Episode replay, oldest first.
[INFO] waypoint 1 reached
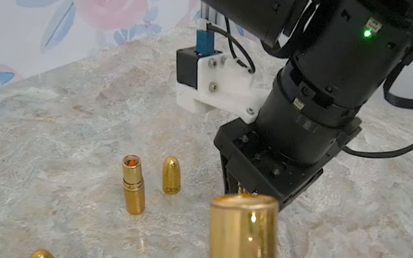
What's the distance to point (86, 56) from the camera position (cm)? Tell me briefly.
61.3cm or so.
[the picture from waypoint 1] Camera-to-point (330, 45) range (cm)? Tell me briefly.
Close to 19.2cm.
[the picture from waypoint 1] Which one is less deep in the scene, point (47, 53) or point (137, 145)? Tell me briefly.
The nearer one is point (137, 145).
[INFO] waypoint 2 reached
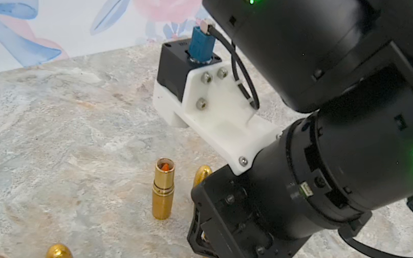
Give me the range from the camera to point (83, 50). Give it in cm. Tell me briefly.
Maybe 55.1cm.
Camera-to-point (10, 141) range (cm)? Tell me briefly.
38.0cm, roughly.
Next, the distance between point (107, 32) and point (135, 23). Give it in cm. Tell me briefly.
That's roughly 4.8cm.
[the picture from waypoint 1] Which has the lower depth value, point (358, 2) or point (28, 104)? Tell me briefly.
Point (358, 2) is nearer.
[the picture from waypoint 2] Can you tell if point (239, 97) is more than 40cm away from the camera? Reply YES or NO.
NO.
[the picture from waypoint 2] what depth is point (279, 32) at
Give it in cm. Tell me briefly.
Approximately 12.9cm.
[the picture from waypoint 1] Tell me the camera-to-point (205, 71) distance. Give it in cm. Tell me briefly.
Maybe 28.2cm.
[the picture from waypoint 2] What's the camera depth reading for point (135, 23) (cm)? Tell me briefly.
Looks like 58.5cm.
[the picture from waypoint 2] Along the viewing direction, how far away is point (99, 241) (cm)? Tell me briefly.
Close to 30.3cm.
